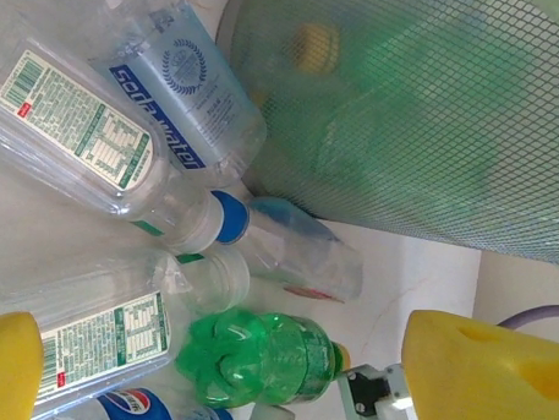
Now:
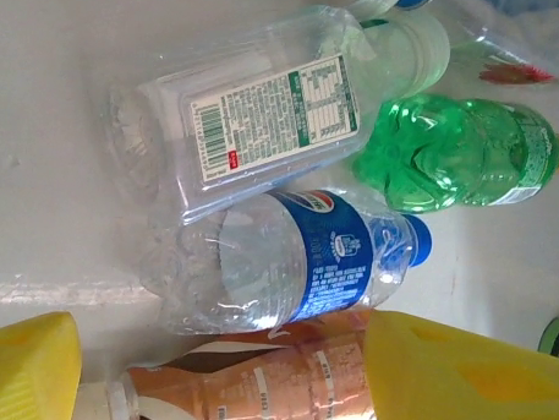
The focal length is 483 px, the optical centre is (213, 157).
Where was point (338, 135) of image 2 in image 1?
[150, 354]
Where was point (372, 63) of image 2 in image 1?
[186, 293]
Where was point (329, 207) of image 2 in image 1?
[145, 408]
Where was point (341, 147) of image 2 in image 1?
[153, 364]
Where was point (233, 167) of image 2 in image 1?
[60, 385]
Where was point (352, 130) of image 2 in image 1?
[163, 350]
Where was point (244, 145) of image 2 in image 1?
[71, 367]
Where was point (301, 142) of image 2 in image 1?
[119, 362]
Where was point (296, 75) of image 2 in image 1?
[120, 310]
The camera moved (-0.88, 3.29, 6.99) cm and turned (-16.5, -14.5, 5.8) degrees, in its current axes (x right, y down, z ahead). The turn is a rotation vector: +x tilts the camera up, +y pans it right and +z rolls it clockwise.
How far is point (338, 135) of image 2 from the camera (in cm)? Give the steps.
In image 1: (150, 354)
Lens distortion: small
With the camera's turn undone = (150, 354) rotated by (16.5, 14.5, -5.8) degrees = (286, 204)
Disparity in y = 204 − 135 = 69 px
Pixels from centre = 204 − 157 = 47 px
Depth = (focal length × move down − pixels from centre × move ahead) ÷ disparity = (483 × 3.29 − 47 × 6.99) ÷ 69 = (1589.07 − 328.53) ÷ 69 = 1260.54 ÷ 69 = 18.3 cm
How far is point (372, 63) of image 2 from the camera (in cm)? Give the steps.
In image 1: (186, 293)
Lens distortion: small
With the camera's turn undone = (186, 293) rotated by (16.5, 14.5, -5.8) degrees = (316, 147)
Disparity in y = 147 − 63 = 84 px
Pixels from centre = 147 − 157 = -10 px
Depth = (focal length × move down − pixels from centre × move ahead) ÷ disparity = (483 × 3.29 − (-10) × 6.99) ÷ 84 = (1589.07 − (-69.9)) ÷ 84 = 1658.97 ÷ 84 = 19.7 cm
